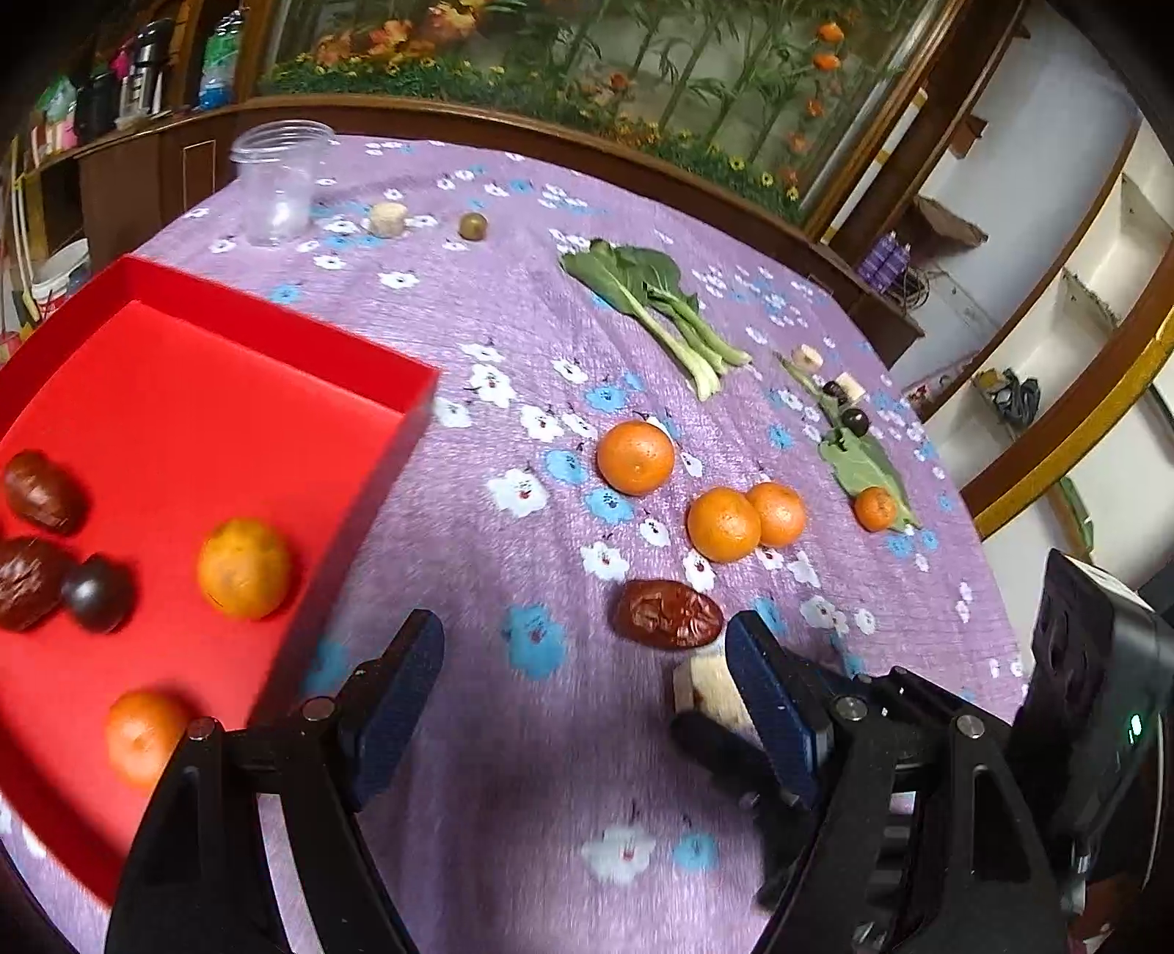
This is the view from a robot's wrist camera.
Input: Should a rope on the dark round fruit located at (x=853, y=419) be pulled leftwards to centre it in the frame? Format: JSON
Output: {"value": "yes"}
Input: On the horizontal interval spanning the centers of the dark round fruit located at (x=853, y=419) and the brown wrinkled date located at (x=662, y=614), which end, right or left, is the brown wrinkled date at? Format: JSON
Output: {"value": "left"}
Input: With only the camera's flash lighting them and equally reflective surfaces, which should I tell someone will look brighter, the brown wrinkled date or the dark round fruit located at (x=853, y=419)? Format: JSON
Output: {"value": "the brown wrinkled date"}
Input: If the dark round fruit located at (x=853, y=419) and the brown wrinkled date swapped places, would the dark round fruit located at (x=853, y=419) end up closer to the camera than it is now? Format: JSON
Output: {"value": "yes"}
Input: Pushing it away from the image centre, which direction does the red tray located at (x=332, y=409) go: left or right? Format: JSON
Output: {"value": "left"}
